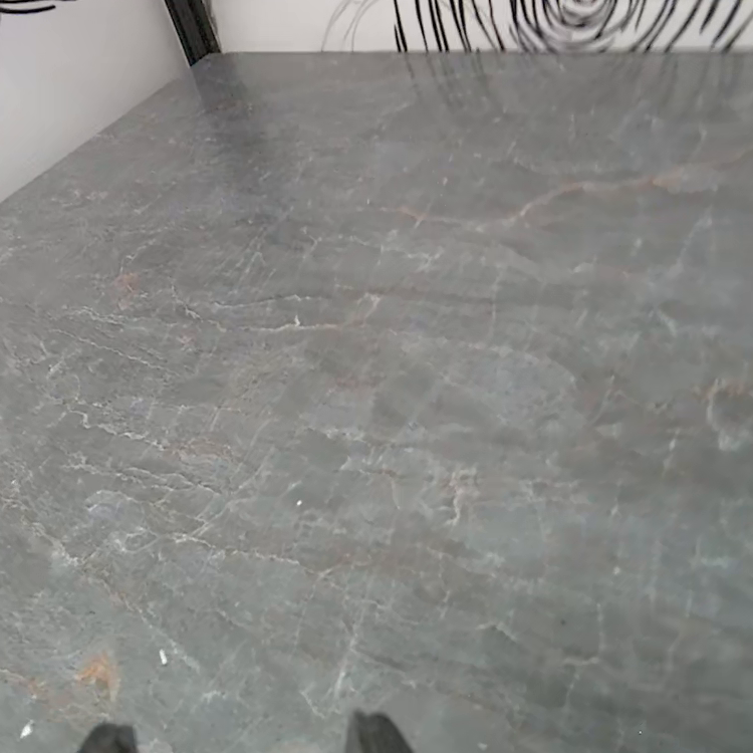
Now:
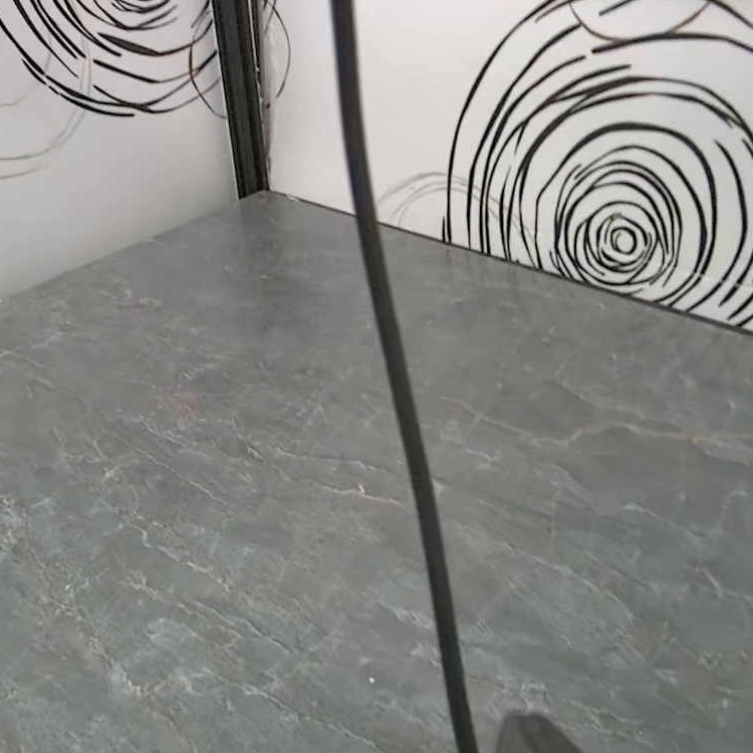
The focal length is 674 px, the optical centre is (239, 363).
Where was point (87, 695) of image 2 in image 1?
[29, 575]
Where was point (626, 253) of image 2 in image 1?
[590, 2]
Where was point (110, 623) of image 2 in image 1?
[52, 506]
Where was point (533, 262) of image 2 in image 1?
[494, 45]
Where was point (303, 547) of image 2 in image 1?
[236, 392]
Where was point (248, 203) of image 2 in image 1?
[196, 70]
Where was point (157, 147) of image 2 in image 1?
[90, 36]
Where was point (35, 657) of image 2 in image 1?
out of view
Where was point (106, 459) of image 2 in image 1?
[51, 355]
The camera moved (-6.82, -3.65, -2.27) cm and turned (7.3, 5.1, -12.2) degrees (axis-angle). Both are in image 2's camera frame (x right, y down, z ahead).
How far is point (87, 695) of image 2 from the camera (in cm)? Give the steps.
Same point in image 1: (29, 575)
Lens distortion: small, but non-square pixels can throw off triangulation
Depth by eye ≈ 28.6 cm
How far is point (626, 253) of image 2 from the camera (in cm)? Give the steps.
Same point in image 1: (590, 2)
Lens distortion: small, but non-square pixels can throw off triangulation
Depth by eye ≈ 51.9 cm
